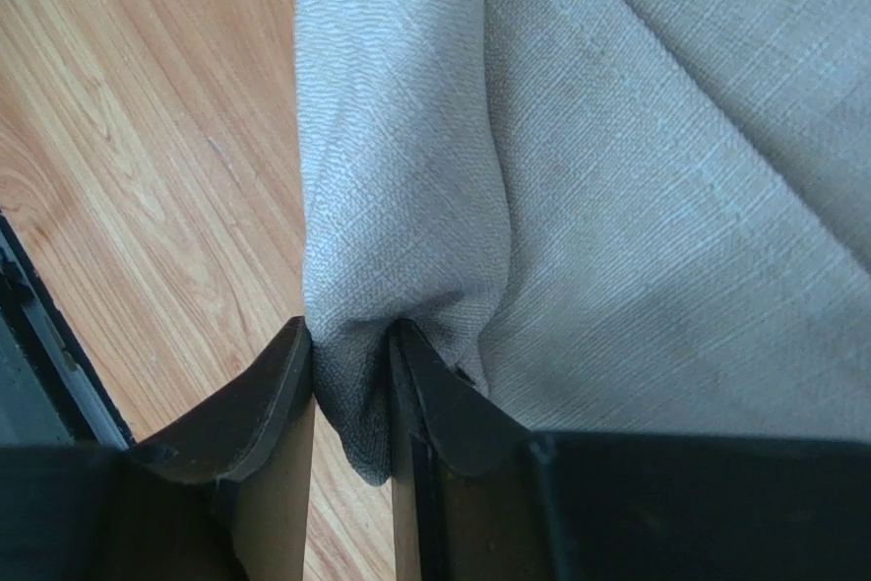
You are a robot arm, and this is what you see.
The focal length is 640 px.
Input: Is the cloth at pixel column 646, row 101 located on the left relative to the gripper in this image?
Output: no
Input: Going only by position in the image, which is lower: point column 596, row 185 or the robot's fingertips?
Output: the robot's fingertips
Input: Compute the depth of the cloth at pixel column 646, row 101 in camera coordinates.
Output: 0.119 m
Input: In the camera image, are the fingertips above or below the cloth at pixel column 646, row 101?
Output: below
